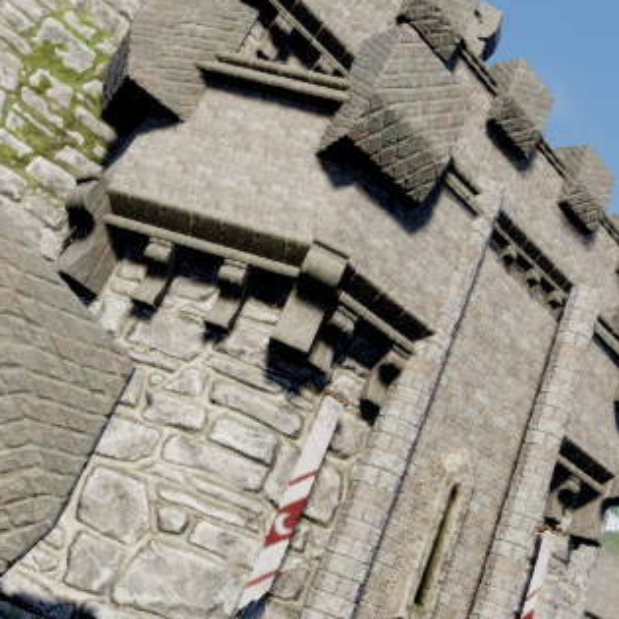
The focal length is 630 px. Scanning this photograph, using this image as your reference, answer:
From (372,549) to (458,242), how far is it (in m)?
4.62

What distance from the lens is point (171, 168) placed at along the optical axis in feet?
30.2

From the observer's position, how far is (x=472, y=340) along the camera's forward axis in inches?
389

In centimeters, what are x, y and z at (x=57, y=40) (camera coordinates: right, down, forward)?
(-362, -385, 1107)

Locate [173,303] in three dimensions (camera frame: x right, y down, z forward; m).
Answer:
(-1.70, 0.01, 8.76)

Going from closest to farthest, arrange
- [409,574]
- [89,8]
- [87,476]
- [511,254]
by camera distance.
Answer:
[87,476] < [409,574] < [89,8] < [511,254]

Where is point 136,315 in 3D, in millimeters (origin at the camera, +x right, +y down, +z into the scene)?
(-2181, 168, 8772)

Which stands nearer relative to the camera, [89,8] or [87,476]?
[87,476]

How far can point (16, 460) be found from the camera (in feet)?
13.0

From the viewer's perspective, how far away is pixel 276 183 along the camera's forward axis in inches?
346

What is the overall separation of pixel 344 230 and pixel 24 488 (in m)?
5.35

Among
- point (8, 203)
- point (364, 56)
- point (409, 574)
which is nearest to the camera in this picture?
point (409, 574)

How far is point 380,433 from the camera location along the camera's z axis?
27.1 feet

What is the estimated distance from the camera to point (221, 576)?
7.19 metres

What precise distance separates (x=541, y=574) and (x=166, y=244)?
775cm

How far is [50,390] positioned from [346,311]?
15.3ft

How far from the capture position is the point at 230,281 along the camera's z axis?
836cm

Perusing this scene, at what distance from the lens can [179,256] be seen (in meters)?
8.96

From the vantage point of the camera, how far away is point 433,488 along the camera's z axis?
8906 millimetres

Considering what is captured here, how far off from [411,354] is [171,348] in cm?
317

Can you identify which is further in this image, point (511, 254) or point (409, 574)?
point (511, 254)

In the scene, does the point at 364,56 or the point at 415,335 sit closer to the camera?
the point at 415,335

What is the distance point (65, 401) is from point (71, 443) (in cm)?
26
